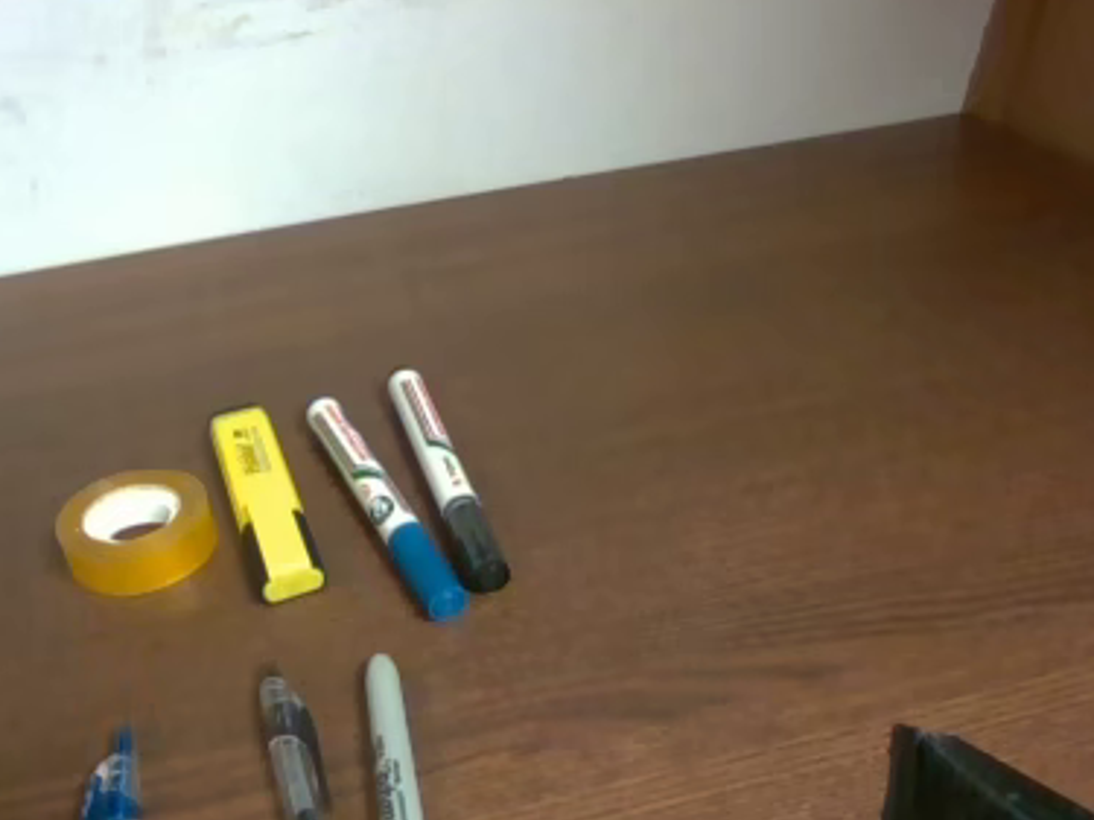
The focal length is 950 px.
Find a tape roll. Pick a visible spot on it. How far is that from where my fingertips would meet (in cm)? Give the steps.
Where the fingertips would meet: pixel (435, 779), depth ≈ 9.5 cm
Tape roll: pixel (138, 497), depth ≈ 37.1 cm
Forward = object depth - fingertip depth = 37.1 - 9.5 = 27.6 cm
Right of the fingertips ≈ -11.7 cm
Down from the fingertips ≈ -0.9 cm
Total distance = √(forward² + right² + down²) = √(27.6² + (-11.7)² + (-0.9)²) = 30.0 cm
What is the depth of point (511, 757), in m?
0.281
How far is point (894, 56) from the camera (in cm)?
65.0
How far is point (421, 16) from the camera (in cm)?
55.8
